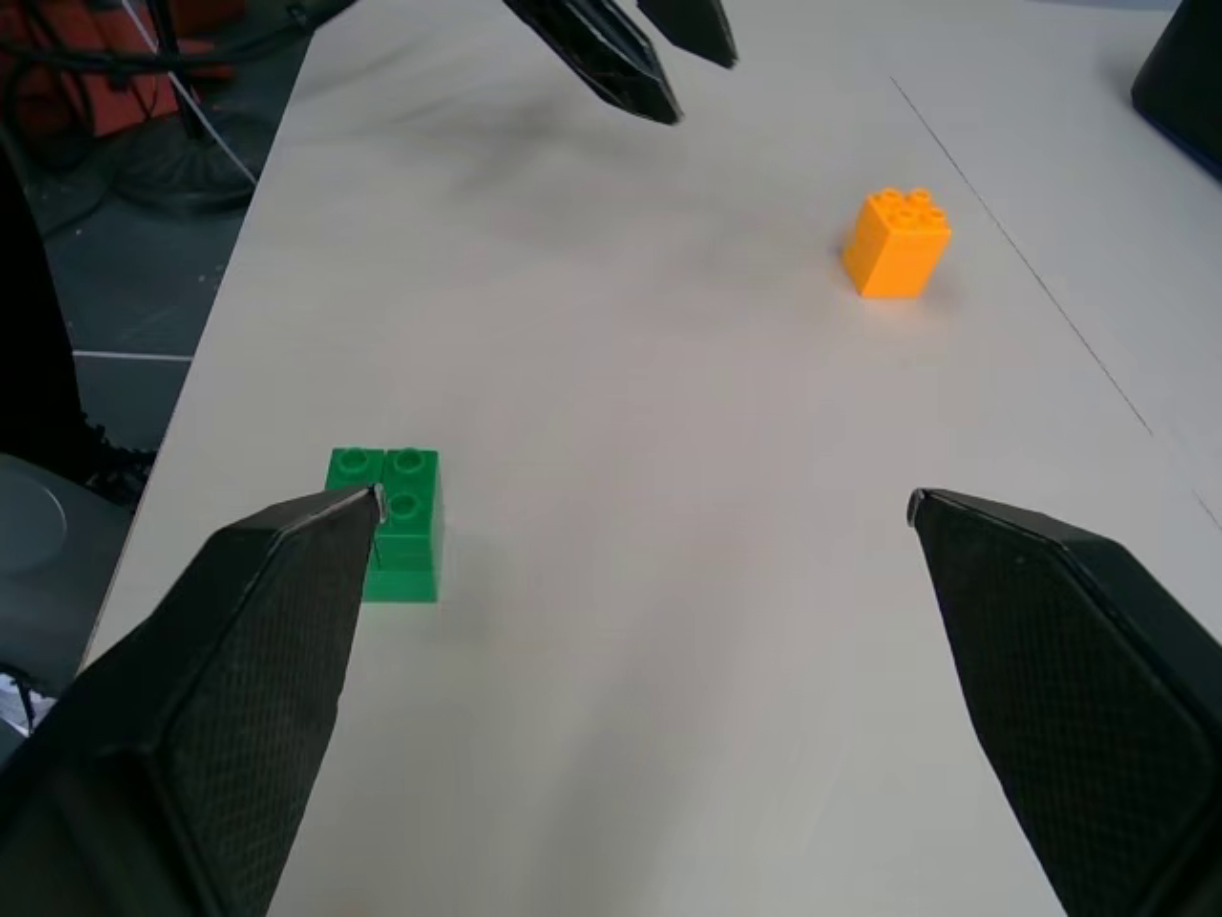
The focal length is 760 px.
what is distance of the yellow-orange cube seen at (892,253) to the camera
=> Around 32 cm.
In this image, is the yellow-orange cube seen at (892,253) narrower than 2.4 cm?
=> No.
